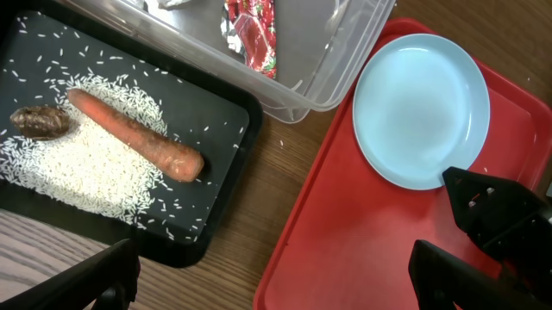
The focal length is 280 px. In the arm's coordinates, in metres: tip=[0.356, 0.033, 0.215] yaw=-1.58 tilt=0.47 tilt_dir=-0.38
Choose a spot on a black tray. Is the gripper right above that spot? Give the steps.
Black tray: at (226, 186)
Where the gripper would land: (240, 180)
Offset right in the image ~ -0.016 m
Offset up in the image ~ -0.004 m
Image right, in the arm's axes = (cos(yaw), sin(yaw)) = (cos(-1.58), sin(-1.58)) = (-0.009, -1.000)
Image up, in the arm's axes = (-sin(yaw), cos(yaw)) = (1.000, -0.009)
Move = offset right * image right + offset up * image up = -0.016 * (-0.009, -1.000) + (-0.004) * (1.000, -0.009) = (-0.004, 0.016) m
Target = tip + move = (0.356, 0.033) + (-0.004, 0.016) = (0.352, 0.049) m
Length of the move = sqrt((-0.004)**2 + 0.016**2) = 0.016 m
Lined up (within 0.02 m)? 0.016 < 0.02, so yes
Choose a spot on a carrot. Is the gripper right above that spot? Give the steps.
Carrot: at (138, 137)
Where the gripper would land: (240, 180)
Offset right in the image ~ -0.099 m
Offset up in the image ~ 0.047 m
Image right, in the arm's axes = (cos(yaw), sin(yaw)) = (cos(-1.58), sin(-1.58)) = (-0.009, -1.000)
Image up, in the arm's axes = (-sin(yaw), cos(yaw)) = (1.000, -0.009)
Move = offset right * image right + offset up * image up = -0.099 * (-0.009, -1.000) + 0.047 * (1.000, -0.009) = (0.048, 0.099) m
Target = tip + move = (0.356, 0.033) + (0.048, 0.099) = (0.404, 0.132) m
Length of the move = sqrt(0.048**2 + 0.099**2) = 0.110 m
Lined up (within 0.02 m)? 0.110 >= 0.02, so no
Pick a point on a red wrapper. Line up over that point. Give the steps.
Red wrapper: at (254, 31)
Where the gripper would land: (240, 180)
Offset right in the image ~ 0.014 m
Offset up in the image ~ 0.161 m
Image right, in the arm's axes = (cos(yaw), sin(yaw)) = (cos(-1.58), sin(-1.58)) = (-0.009, -1.000)
Image up, in the arm's axes = (-sin(yaw), cos(yaw)) = (1.000, -0.009)
Move = offset right * image right + offset up * image up = 0.014 * (-0.009, -1.000) + 0.161 * (1.000, -0.009) = (0.161, -0.015) m
Target = tip + move = (0.356, 0.033) + (0.161, -0.015) = (0.517, 0.018) m
Length of the move = sqrt(0.161**2 + (-0.015)**2) = 0.162 m
Lined up before moving (within 0.02 m)? 0.162 >= 0.02, so no
